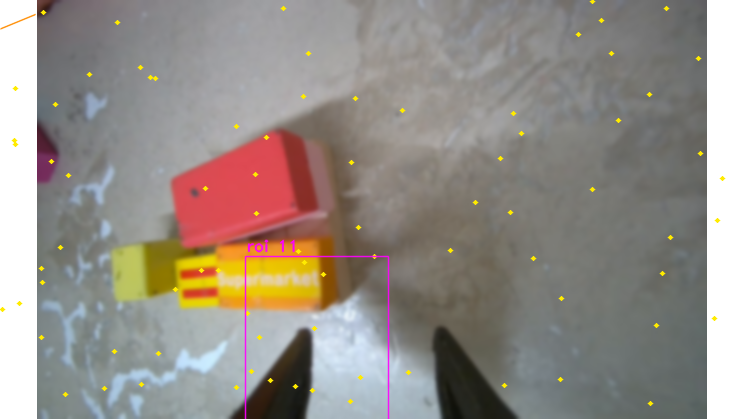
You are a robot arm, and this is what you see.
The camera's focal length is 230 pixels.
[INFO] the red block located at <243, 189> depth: 9 cm
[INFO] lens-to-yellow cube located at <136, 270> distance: 13 cm
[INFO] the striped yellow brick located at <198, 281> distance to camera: 14 cm
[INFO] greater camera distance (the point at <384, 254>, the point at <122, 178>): the point at <122, 178>
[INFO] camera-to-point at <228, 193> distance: 9 cm
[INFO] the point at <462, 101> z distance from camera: 11 cm
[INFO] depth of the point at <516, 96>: 10 cm
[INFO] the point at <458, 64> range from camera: 11 cm
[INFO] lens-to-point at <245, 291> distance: 11 cm
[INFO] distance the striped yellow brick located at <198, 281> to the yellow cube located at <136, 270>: 3 cm
